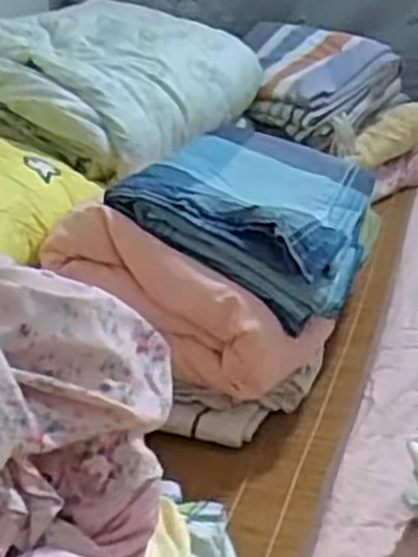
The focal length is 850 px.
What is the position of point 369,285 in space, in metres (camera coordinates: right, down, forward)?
(0.233, 0.010, 1.224)

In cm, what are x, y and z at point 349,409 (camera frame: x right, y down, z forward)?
(16.6, 15.3, 99.9)

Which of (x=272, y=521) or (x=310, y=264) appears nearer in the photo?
(x=272, y=521)

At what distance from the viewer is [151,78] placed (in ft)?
4.173

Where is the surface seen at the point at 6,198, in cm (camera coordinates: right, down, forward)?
(-22.9, -9.2, 97.1)

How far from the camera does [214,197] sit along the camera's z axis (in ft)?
3.299

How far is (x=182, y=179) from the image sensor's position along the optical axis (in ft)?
3.387

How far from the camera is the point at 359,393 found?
3.352 ft

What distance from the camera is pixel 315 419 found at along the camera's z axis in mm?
995

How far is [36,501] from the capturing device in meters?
0.577

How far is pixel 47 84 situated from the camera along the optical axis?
45.24 inches

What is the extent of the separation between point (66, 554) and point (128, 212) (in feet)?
1.453

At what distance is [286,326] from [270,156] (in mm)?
336

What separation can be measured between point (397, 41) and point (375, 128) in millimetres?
227

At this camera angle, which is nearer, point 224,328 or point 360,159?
point 224,328

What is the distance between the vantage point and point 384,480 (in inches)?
34.86

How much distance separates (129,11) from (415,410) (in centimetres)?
90.1

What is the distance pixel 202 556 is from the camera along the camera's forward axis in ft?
2.476

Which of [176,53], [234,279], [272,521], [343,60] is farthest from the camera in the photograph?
[343,60]

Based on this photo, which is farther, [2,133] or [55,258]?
[2,133]

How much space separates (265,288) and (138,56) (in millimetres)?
556

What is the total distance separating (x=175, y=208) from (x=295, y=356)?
22.0 centimetres

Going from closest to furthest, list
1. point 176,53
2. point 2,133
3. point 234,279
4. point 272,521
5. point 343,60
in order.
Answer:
1. point 272,521
2. point 234,279
3. point 2,133
4. point 176,53
5. point 343,60
